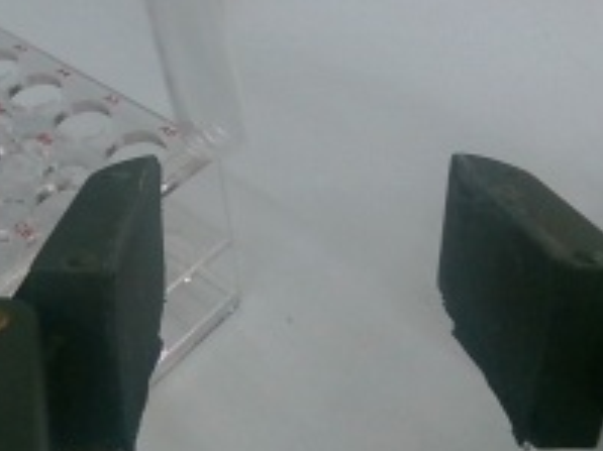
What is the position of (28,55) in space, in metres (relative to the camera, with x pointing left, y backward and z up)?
(0.090, -0.209, 0.056)

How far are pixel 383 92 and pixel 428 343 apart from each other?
13.7cm

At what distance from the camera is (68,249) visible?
0.253ft

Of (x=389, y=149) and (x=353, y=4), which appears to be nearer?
(x=389, y=149)

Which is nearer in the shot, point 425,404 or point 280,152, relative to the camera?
point 425,404

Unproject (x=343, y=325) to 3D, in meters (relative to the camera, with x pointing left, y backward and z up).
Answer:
(-0.014, -0.221, -0.033)

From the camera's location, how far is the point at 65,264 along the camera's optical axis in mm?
74

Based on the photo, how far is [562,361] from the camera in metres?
0.081

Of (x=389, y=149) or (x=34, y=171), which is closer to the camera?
(x=34, y=171)

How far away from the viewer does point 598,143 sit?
0.923 ft

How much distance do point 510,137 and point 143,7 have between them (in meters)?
0.214

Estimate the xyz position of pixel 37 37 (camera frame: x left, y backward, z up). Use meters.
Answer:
(0.144, -0.348, 0.103)

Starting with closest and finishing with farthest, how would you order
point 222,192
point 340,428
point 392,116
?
1. point 340,428
2. point 222,192
3. point 392,116

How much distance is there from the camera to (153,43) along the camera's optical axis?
0.343 meters

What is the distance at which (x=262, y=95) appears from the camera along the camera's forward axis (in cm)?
30.9

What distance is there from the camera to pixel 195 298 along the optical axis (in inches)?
8.89

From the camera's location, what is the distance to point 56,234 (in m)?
0.081

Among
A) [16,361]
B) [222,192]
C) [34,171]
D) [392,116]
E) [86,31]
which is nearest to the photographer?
[16,361]

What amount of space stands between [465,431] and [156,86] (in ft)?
0.692

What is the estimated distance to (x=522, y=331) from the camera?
85 mm

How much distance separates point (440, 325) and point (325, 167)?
3.38 inches

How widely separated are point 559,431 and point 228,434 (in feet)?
0.418

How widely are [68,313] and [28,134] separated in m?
0.125
